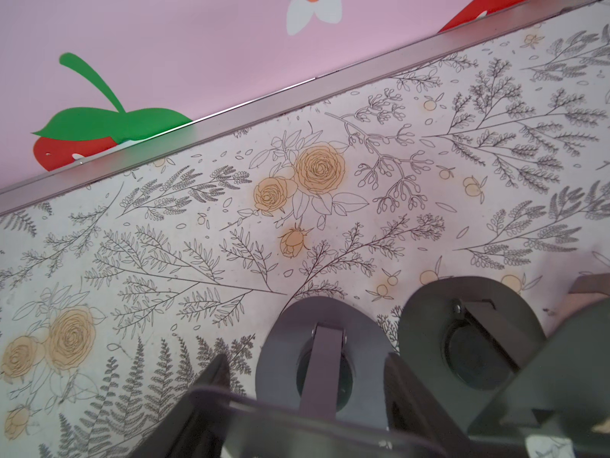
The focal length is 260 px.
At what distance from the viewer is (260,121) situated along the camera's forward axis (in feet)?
0.704

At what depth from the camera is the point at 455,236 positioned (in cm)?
16.9

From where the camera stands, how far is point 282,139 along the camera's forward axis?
20.6 cm

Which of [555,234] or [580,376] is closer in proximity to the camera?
[580,376]

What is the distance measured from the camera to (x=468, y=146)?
183 mm

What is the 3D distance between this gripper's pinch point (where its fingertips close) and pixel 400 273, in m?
0.099

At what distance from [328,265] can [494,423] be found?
107 mm

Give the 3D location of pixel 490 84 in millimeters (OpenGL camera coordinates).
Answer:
(142, 104, -193)

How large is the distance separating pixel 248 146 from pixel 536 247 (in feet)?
0.694

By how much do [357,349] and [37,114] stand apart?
287 millimetres

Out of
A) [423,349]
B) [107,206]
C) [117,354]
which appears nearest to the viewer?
[423,349]

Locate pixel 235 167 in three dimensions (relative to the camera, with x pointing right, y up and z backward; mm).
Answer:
(-56, 46, -206)

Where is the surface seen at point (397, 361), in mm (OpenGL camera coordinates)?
(31, -42, -87)

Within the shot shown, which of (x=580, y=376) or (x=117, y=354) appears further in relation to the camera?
(x=117, y=354)

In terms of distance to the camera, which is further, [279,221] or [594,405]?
[279,221]

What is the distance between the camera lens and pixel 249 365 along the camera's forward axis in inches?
6.61

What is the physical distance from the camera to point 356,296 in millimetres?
169

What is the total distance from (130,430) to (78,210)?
0.538ft

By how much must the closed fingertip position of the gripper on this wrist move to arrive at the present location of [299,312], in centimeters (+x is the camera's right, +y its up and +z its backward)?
(-0.3, -0.3, -7.4)

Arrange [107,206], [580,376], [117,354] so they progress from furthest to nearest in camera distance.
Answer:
1. [107,206]
2. [117,354]
3. [580,376]

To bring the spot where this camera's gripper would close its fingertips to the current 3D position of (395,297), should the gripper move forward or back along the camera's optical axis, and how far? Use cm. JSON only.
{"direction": "forward", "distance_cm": 7.0}

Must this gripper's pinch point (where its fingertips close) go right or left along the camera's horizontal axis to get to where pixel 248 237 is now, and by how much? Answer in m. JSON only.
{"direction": "left", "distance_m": 0.041}

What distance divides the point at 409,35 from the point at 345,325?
24.0cm

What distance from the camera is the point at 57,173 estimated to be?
0.246 meters

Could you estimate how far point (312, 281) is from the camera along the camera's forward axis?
0.175 meters

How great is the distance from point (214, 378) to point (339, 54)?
24.3 cm

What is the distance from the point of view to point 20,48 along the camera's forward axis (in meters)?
0.160
